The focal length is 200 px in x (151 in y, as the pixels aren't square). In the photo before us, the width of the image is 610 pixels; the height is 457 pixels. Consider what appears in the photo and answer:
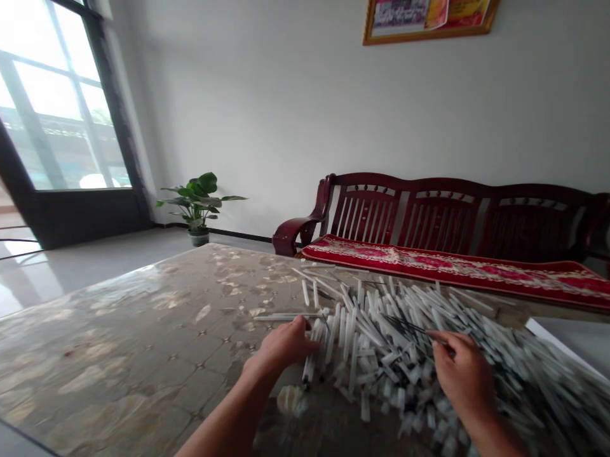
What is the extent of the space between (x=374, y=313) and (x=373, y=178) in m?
1.180

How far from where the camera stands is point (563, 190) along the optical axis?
0.958m

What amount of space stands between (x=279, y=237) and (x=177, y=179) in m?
1.731

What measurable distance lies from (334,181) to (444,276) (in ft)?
3.438

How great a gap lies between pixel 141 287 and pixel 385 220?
130.0 centimetres

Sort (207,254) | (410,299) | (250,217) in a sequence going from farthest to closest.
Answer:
(250,217) > (207,254) > (410,299)

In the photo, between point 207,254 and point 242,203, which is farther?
point 242,203

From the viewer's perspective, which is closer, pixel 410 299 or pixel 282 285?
pixel 410 299

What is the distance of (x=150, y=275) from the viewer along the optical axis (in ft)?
2.215

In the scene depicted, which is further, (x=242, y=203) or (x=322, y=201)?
(x=242, y=203)

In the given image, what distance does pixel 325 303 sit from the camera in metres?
0.522

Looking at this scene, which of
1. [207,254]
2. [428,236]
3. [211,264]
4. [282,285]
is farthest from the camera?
[428,236]

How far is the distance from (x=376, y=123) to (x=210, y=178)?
5.191 feet

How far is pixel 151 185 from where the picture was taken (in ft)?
7.828

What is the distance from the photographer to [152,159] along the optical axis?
2.228 m

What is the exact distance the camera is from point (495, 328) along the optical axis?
0.381 metres

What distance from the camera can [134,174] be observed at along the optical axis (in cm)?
240.5

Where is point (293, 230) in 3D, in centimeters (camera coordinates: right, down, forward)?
(-5.4, 1.6, 108.9)

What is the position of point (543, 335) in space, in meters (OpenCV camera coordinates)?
(0.510, 0.307, 0.363)

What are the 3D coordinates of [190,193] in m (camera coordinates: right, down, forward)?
(-0.903, -0.378, 1.760)

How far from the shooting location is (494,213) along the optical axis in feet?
3.688

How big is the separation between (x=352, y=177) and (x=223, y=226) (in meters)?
1.355

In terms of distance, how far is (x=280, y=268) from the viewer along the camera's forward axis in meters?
0.714
